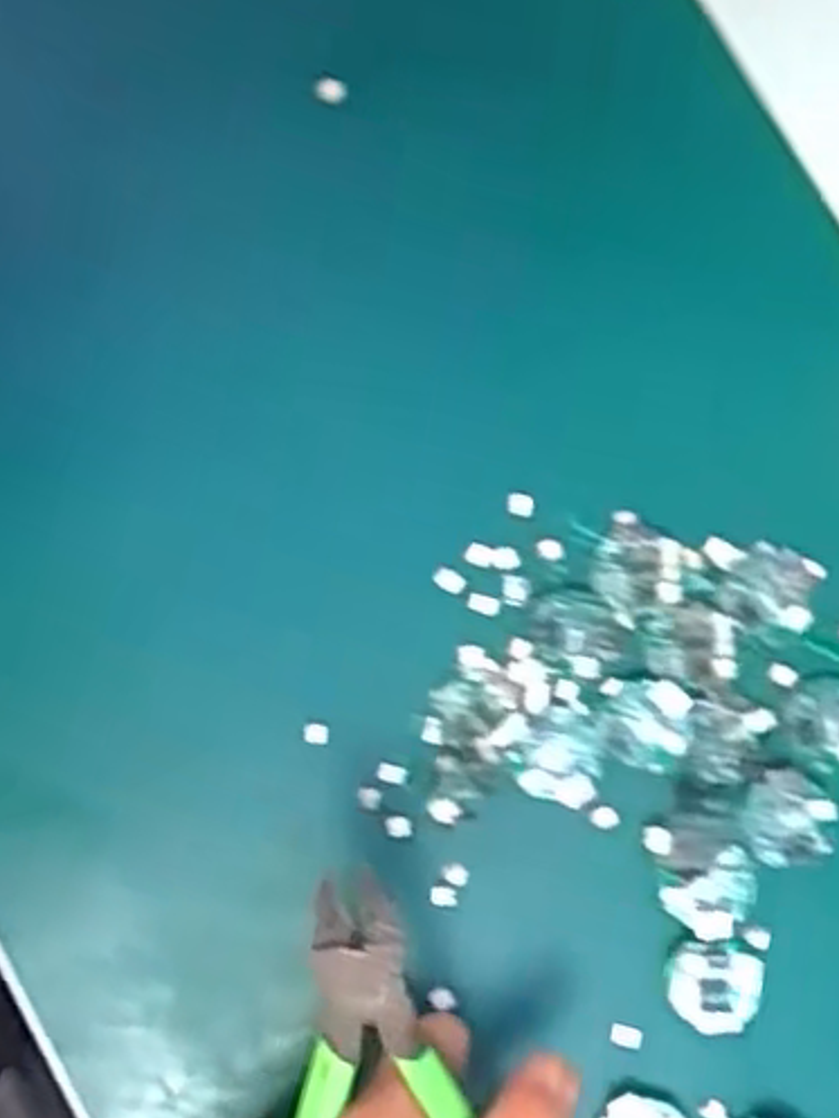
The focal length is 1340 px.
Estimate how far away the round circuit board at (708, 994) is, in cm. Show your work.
Edge pixels: (665, 988), (763, 988)
Physical size ≈ 2.6 cm
Size in pixels = 763 − 665 = 98 px
Distance from the camera = focal length × physical size / size in pixels = 1340 × 2.6 / 98 = 35.6 cm
